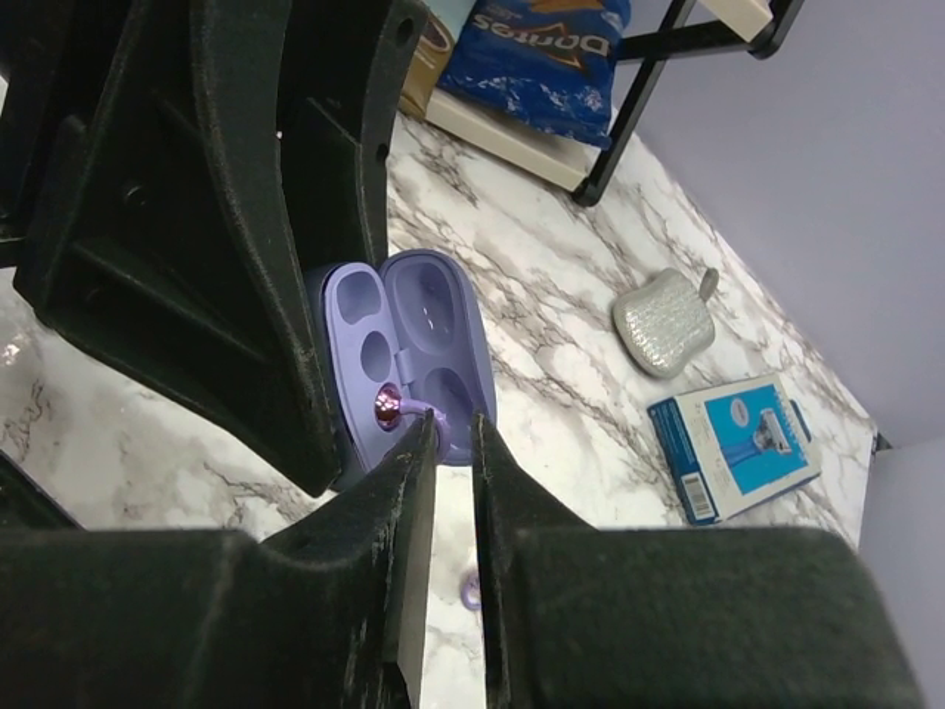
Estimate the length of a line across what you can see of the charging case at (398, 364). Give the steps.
Actual size ≈ 4.1 cm
Edges: (334, 377), (487, 348)
Apparent size = √((487 − 334)² + (377 − 348)²) = 156 px
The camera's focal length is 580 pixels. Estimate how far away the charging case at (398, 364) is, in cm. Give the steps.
Depth = focal length × actual size ÷ apparent size = 580 × 4.1 ÷ 156 = 15.2 cm
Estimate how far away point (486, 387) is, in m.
0.157
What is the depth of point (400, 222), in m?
0.463
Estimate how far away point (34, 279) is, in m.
0.128
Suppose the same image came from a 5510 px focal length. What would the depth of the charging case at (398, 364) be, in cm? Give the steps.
Depth = focal length × actual size ÷ apparent size = 5510 × 4.1 ÷ 156 = 144.8 cm
